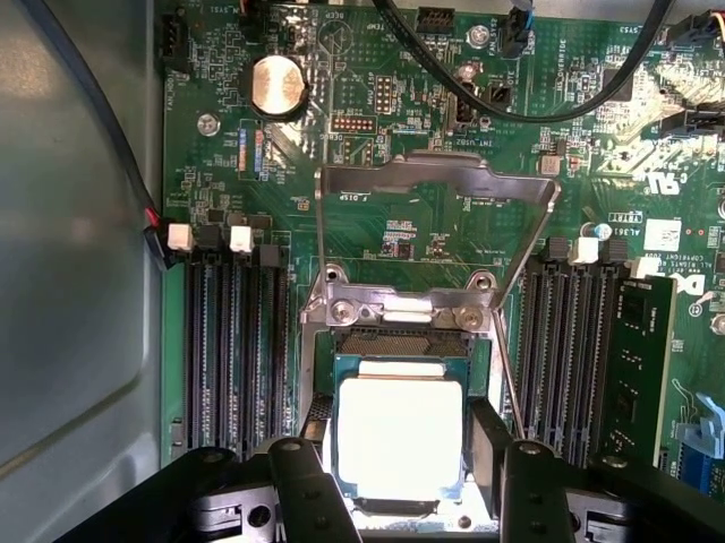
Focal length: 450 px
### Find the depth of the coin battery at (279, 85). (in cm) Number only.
15

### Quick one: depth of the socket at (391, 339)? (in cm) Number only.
16

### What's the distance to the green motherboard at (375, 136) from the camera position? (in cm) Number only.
16

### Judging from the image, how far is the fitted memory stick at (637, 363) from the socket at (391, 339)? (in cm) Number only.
8

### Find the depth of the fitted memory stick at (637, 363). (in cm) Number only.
15

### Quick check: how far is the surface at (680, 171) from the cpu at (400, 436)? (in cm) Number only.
14

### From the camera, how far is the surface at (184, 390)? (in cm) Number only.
17

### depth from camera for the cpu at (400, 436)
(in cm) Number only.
14

